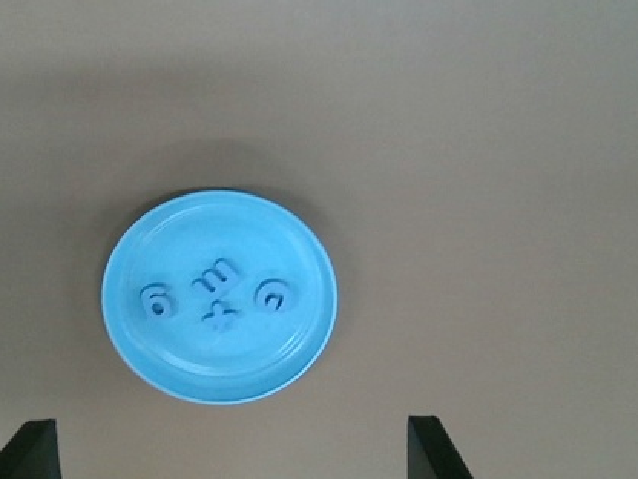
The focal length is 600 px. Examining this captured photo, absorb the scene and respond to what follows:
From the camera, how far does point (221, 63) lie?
45.5 centimetres

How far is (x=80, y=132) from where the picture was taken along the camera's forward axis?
46.0 centimetres

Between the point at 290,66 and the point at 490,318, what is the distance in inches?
11.43

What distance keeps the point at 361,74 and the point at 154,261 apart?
232 mm

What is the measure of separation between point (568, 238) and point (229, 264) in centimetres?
29.9

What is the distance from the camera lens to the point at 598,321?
57.3 centimetres

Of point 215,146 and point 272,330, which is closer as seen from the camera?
point 215,146

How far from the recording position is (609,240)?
54.6 cm

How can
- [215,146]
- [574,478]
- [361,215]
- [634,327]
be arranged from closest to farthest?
[215,146], [361,215], [634,327], [574,478]

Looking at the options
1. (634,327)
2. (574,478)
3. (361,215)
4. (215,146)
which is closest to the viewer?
(215,146)

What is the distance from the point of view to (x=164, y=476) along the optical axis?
580 millimetres

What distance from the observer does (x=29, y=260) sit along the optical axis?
49.0cm

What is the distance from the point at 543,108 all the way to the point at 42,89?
40.5cm

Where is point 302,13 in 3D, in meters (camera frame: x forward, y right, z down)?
(0.449, -0.013, -0.174)

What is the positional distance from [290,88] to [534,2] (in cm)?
20.1

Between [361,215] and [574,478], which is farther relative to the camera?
[574,478]

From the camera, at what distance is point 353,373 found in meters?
0.563

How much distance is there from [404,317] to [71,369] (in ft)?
1.005

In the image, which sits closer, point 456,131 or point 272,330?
point 456,131

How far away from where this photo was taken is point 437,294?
545 millimetres

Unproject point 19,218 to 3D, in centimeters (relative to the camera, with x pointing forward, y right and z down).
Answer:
(47.7, -25.1, -1.7)

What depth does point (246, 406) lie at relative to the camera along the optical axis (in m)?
0.563

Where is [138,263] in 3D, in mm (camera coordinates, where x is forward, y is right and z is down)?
(496, -153, 20)
